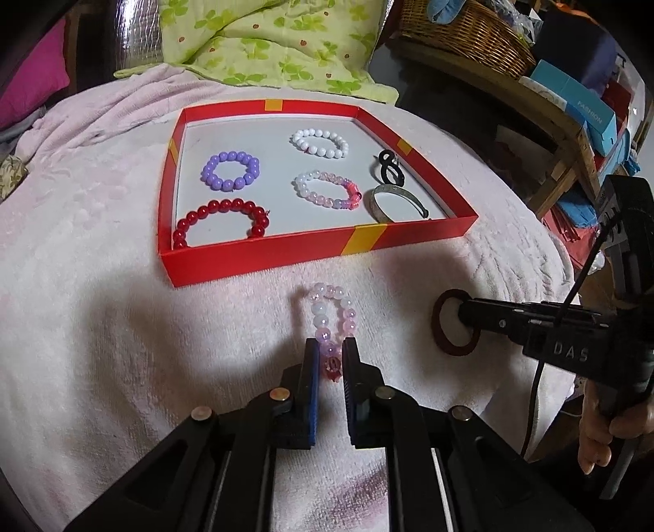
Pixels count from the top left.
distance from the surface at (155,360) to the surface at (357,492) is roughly 5 in
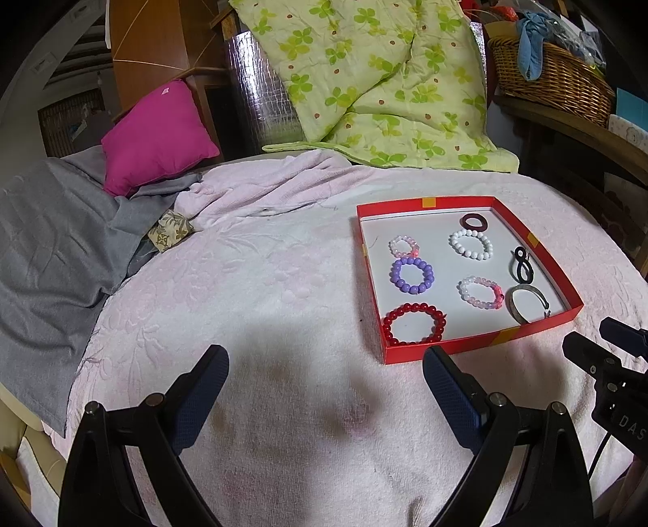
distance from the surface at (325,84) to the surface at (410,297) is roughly 32 in
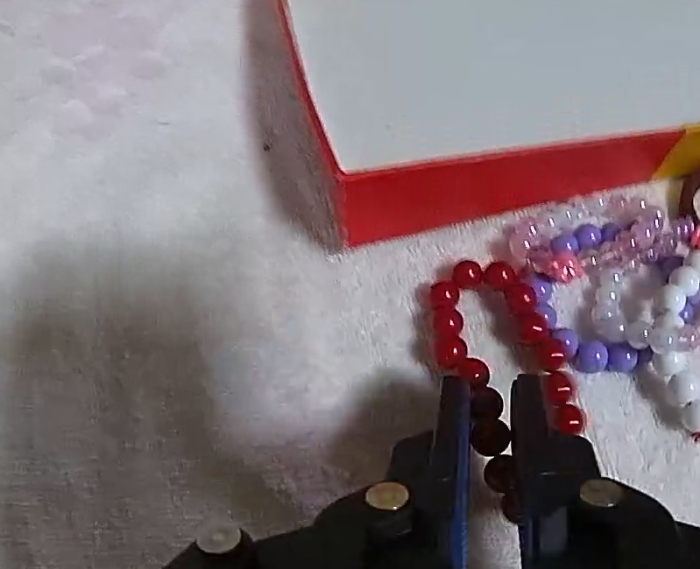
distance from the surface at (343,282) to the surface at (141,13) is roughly 8 in
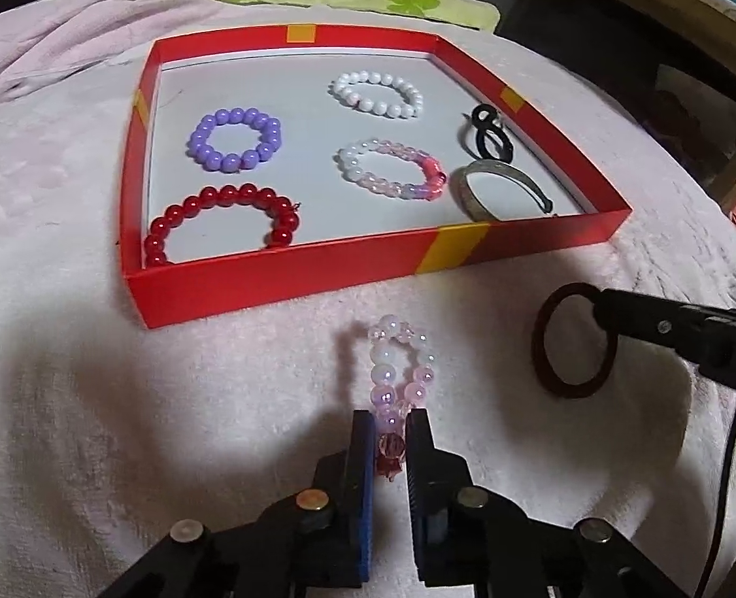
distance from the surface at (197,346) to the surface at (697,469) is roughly 9 in
